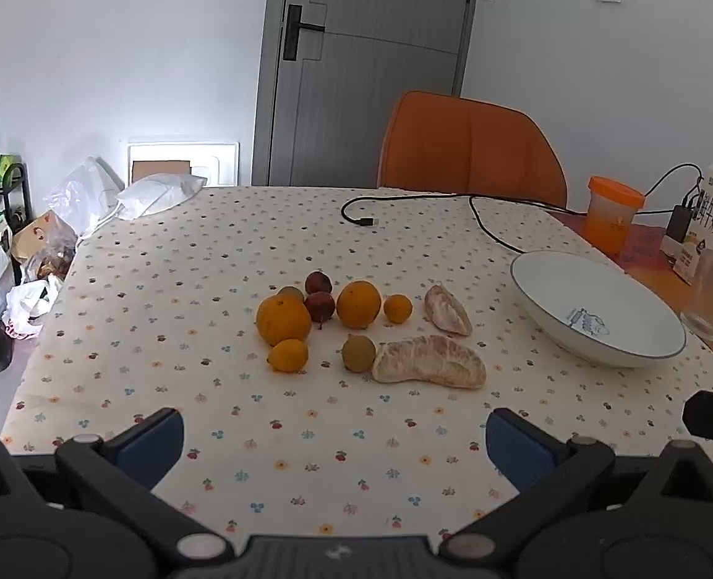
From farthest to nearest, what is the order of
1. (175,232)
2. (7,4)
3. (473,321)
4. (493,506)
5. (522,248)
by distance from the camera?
(7,4)
(522,248)
(175,232)
(473,321)
(493,506)

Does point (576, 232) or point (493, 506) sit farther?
point (576, 232)

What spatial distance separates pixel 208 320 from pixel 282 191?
14.16 inches

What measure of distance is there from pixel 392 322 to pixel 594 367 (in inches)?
7.70

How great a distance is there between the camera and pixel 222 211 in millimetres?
579

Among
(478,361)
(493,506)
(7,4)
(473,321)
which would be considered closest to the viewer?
(493,506)

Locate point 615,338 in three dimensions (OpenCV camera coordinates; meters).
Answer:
(0.269, 0.049, 0.421)

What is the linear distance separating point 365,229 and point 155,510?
20.95 inches

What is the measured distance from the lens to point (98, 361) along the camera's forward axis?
0.297 meters

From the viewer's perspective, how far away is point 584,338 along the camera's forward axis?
0.356 metres

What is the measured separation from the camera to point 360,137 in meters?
1.898

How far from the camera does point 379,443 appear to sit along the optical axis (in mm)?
278

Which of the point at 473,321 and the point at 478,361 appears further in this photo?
the point at 473,321

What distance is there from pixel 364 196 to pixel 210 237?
286 millimetres

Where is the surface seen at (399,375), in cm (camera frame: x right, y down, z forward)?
(3.2, 6.2, 32.9)

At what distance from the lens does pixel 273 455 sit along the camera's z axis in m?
0.257

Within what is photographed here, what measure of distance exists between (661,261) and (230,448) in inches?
30.94

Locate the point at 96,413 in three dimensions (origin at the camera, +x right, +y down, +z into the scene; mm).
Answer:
(-166, 79, 254)

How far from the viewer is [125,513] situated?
0.062m

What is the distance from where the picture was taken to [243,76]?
64.86 inches

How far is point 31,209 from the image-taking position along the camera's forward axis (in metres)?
1.606

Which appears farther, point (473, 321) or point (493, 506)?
point (473, 321)

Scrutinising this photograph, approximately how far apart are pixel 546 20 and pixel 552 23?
3.6 centimetres
